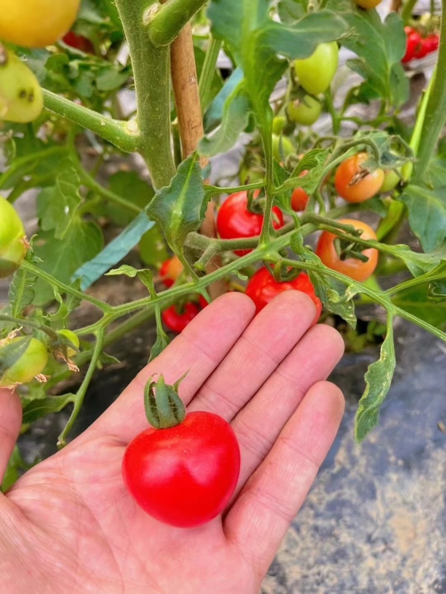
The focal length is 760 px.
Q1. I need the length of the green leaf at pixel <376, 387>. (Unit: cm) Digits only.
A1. 5.4

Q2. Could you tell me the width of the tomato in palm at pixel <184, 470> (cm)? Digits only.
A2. 4.1

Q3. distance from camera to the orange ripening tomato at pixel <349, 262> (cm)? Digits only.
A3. 39.2

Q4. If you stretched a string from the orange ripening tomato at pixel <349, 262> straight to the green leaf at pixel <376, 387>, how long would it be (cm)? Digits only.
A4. 9.3

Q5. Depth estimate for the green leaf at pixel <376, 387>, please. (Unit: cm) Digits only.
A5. 31.8

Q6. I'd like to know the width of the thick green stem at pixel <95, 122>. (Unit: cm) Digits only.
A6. 0.8

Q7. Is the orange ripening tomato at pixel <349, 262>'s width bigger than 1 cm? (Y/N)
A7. Y

